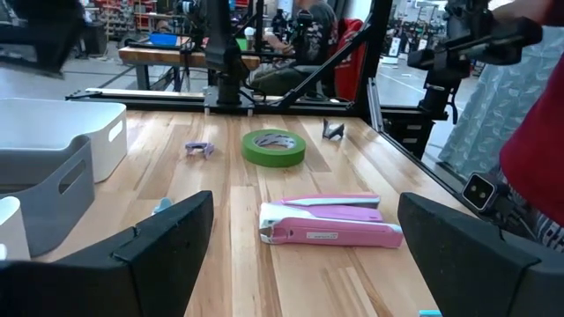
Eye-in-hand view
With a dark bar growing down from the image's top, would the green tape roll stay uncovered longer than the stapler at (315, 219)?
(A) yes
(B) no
(B)
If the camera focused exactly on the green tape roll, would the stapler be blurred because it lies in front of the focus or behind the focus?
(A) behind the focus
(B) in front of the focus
(B)
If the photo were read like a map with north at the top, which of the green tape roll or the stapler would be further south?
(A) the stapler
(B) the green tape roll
(A)
